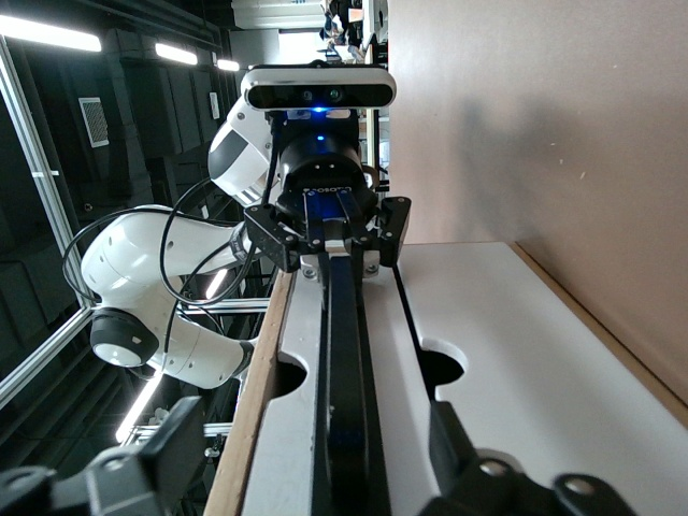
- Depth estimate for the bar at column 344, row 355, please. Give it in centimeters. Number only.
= 17.2
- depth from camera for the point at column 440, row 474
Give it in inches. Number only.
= 5.1
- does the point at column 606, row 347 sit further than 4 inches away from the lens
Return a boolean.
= True
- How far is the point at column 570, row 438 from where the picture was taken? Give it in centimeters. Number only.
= 16.8
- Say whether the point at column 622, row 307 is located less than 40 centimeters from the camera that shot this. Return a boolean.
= True
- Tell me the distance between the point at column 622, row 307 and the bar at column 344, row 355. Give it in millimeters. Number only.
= 162
